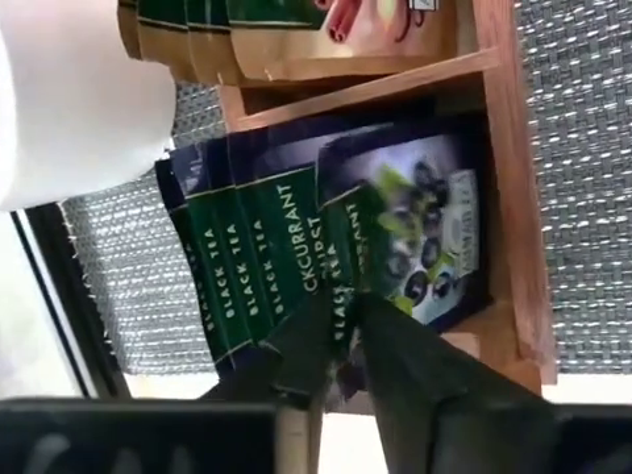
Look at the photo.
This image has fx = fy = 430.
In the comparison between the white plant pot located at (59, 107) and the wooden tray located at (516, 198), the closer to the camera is the wooden tray.
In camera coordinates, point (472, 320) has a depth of 12 centimetres.
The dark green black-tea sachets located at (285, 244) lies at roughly 10 centimetres from the camera.
